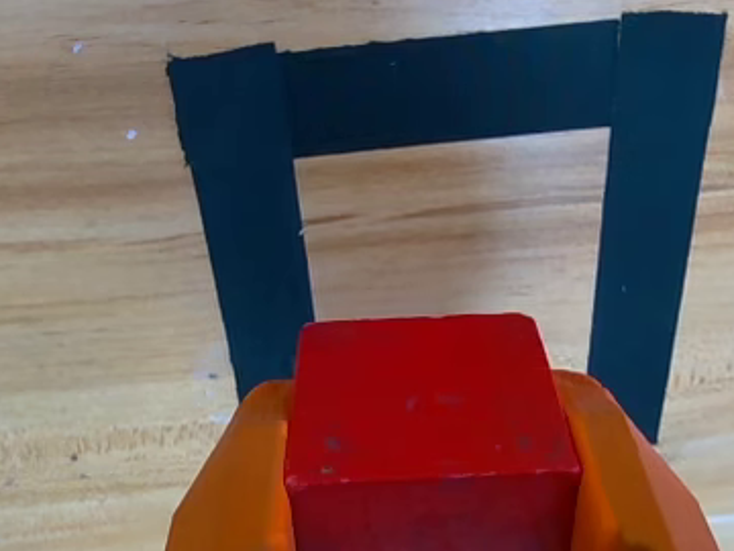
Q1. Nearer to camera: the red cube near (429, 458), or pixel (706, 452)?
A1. red cube near (429, 458)

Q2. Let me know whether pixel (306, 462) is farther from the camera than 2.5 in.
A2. yes

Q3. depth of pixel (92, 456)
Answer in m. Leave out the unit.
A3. 0.191

